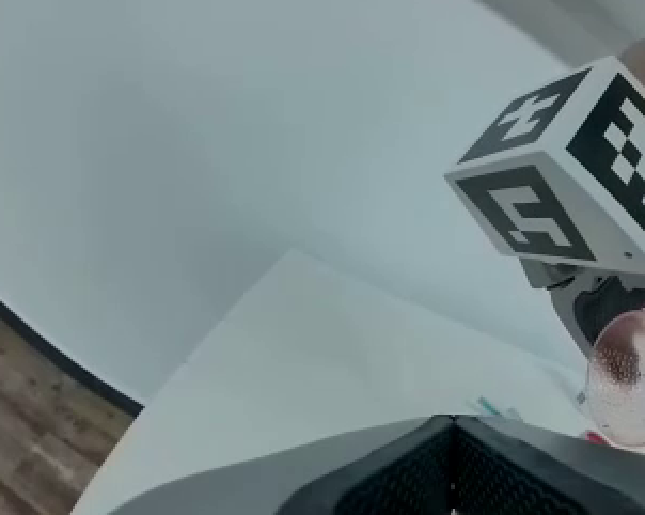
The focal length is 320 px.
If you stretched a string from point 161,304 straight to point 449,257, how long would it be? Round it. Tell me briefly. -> The distance is about 64 centimeters.
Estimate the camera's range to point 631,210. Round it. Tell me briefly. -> Point 631,210 sits about 7 centimeters away.
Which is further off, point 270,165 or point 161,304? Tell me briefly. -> Point 161,304, it's more distant.
